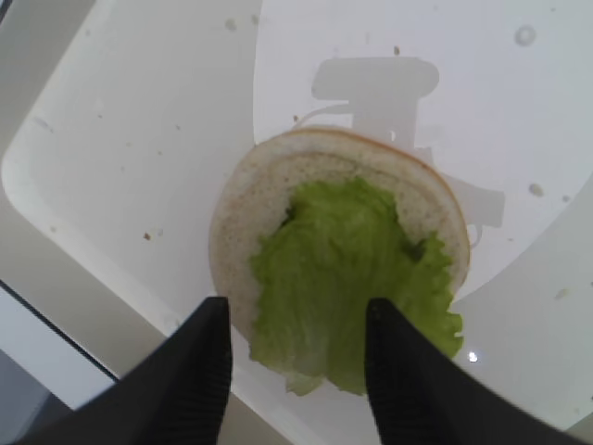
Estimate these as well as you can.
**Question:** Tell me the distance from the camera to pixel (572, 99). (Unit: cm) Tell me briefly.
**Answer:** The camera sees pixel (572, 99) at a depth of 14.2 cm.

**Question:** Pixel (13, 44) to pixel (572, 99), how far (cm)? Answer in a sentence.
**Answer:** The direct distance between pixel (13, 44) and pixel (572, 99) works out to 18.0 cm.

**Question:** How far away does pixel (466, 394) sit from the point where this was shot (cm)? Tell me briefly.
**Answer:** From the lens, pixel (466, 394) is about 7.4 cm away.

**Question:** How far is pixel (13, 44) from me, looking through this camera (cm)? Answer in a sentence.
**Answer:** The distance between the camera and pixel (13, 44) comes out to 15.0 cm.

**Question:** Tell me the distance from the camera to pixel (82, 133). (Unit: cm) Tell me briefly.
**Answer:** The camera sees pixel (82, 133) at a depth of 17.2 cm.

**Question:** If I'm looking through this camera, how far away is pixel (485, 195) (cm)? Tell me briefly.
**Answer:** Along the camera's viewing axis, pixel (485, 195) is 15.4 cm out.

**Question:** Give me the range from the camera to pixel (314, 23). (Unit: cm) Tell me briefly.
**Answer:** In camera coordinates, pixel (314, 23) has a depth of 14.9 cm.

